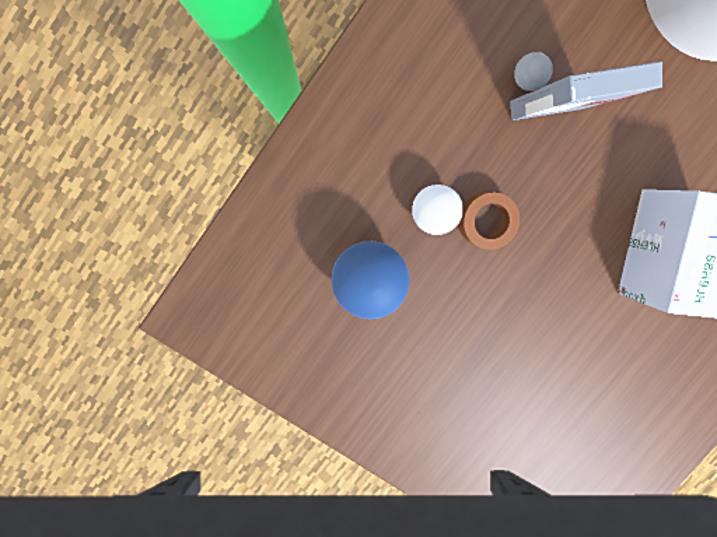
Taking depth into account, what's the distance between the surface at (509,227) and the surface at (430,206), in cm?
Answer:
8.2 cm
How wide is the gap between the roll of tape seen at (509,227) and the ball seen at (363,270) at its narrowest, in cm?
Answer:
6.2 cm
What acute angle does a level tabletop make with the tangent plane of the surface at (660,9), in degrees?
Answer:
79°
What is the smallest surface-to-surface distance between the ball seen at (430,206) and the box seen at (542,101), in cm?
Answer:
8.3 cm
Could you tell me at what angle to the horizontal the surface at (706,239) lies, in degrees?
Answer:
0°
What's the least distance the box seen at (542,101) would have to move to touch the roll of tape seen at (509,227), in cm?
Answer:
6.5 cm
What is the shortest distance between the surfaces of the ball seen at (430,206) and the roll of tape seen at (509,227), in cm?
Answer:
0.5 cm
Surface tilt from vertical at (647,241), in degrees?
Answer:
0°
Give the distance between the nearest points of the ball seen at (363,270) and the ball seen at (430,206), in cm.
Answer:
2.9 cm
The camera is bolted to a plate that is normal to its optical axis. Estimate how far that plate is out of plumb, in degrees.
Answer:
78°
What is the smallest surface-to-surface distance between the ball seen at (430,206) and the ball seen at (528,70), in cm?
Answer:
10.4 cm
